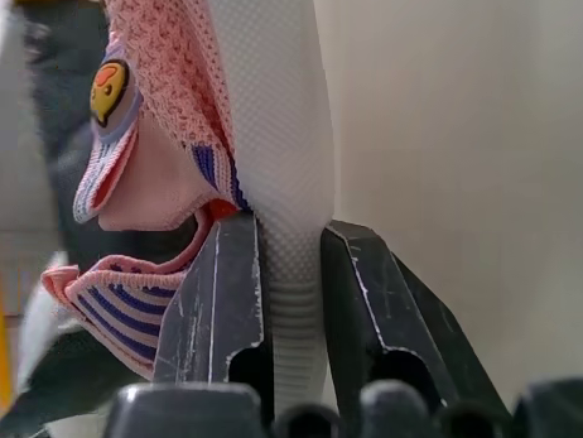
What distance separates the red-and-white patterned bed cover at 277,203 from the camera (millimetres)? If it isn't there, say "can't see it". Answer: can't see it
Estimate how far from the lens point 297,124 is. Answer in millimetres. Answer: 82 mm
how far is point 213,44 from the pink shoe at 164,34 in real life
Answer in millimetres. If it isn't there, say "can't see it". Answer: 12 mm
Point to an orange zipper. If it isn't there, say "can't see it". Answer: can't see it
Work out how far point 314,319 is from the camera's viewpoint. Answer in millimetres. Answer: 90 mm
